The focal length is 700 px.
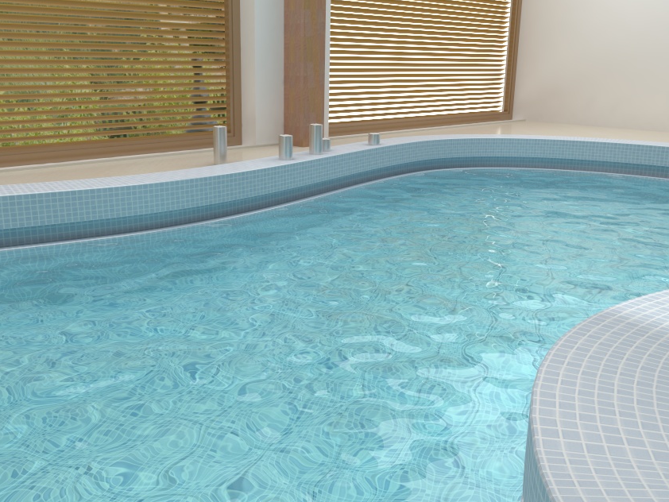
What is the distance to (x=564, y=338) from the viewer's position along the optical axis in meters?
2.15

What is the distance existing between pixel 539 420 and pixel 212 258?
2765 millimetres

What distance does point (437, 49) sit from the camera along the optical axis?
9.73 m

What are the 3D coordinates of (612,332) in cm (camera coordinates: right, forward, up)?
(87, 221, -25)

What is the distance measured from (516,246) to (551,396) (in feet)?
9.33

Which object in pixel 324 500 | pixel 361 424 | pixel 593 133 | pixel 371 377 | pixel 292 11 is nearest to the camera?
pixel 324 500

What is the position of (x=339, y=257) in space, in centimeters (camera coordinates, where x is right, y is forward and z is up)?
(3, 419, -4)

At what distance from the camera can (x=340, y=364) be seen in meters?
2.73

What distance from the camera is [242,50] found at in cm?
701

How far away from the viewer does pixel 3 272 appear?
12.4 ft

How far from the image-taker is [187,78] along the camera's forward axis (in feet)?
22.8

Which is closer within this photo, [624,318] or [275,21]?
[624,318]

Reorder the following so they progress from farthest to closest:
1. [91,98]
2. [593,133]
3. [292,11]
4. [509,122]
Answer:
[91,98] > [509,122] > [593,133] > [292,11]

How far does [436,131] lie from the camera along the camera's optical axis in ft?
29.6

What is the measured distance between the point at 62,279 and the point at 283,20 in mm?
4281

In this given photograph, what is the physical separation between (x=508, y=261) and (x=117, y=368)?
243 centimetres

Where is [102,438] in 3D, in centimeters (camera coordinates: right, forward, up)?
(-72, 217, -58)

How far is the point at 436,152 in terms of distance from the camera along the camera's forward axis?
24.4ft

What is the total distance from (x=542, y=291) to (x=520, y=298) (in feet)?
0.62

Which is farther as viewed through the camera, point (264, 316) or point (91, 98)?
point (91, 98)

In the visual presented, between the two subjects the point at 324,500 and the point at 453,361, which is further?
the point at 453,361

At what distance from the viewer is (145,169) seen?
5.63 meters

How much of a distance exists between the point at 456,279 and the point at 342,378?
4.61ft
